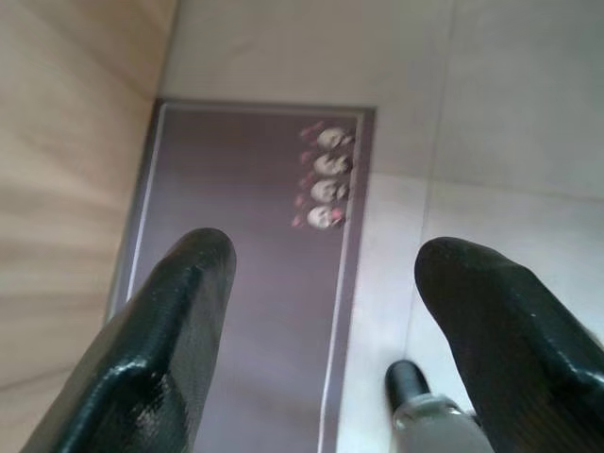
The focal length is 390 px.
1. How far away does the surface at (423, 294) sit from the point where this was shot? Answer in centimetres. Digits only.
10.2
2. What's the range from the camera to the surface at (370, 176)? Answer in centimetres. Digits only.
68.9
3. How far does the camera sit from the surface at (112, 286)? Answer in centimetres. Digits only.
74.2
